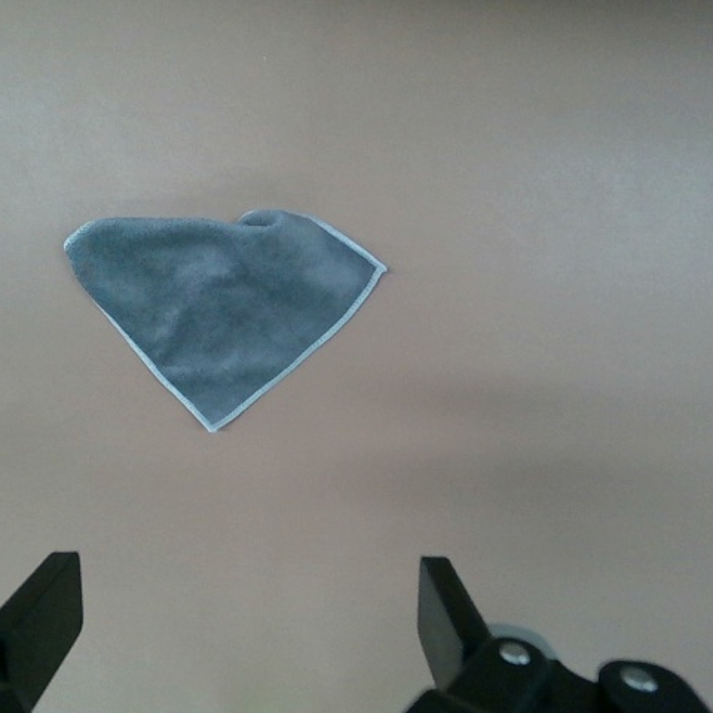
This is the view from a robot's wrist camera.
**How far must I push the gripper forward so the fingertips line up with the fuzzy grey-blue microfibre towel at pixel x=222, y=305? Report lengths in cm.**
Around 40.3cm to go.

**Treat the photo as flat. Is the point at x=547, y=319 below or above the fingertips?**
The point at x=547, y=319 appears above the fingertips in the photo.

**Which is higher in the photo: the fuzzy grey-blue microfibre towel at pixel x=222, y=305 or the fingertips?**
The fuzzy grey-blue microfibre towel at pixel x=222, y=305 is higher in the photo.

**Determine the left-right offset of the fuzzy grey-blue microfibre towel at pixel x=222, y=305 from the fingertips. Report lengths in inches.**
My estimate is 2.1in left.

